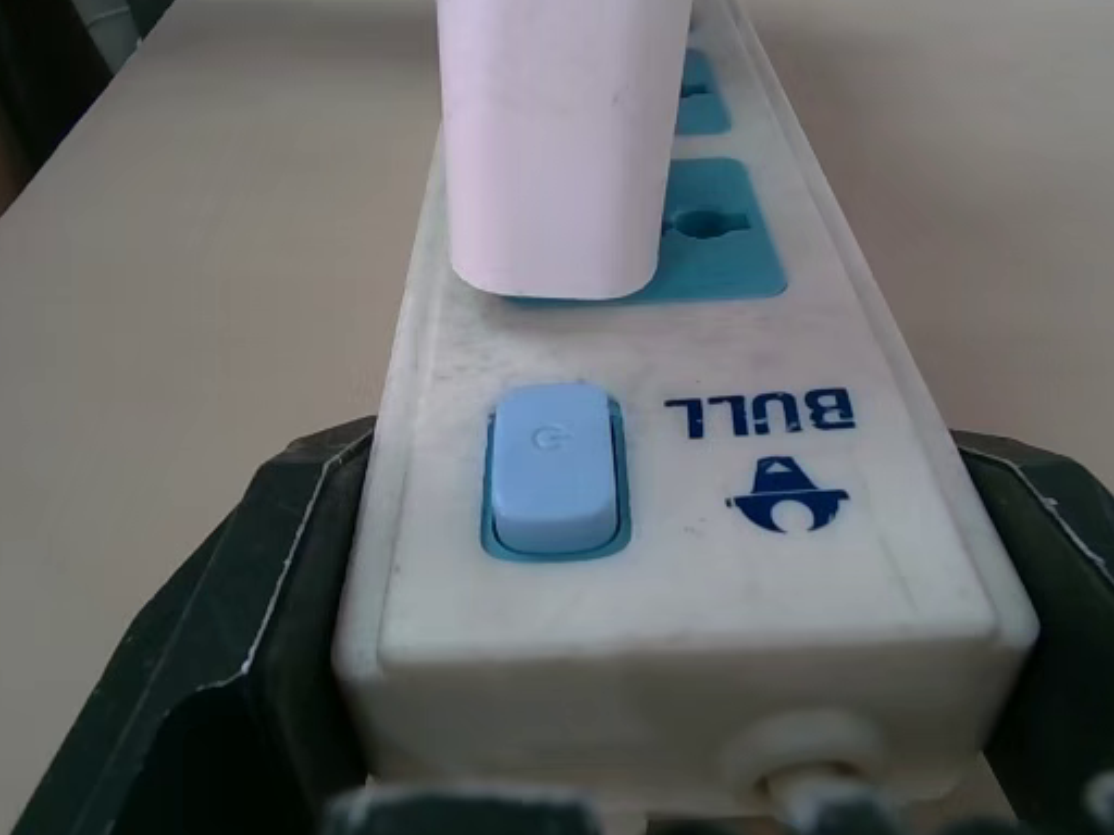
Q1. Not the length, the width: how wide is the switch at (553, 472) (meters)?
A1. The physical width of the switch at (553, 472) comes out to 0.01 m.

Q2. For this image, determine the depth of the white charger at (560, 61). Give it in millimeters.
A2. Seen from the camera, the white charger at (560, 61) lies at a depth of 75 mm.

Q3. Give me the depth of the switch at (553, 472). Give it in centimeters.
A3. The range from the camera to the switch at (553, 472) is 7 cm.

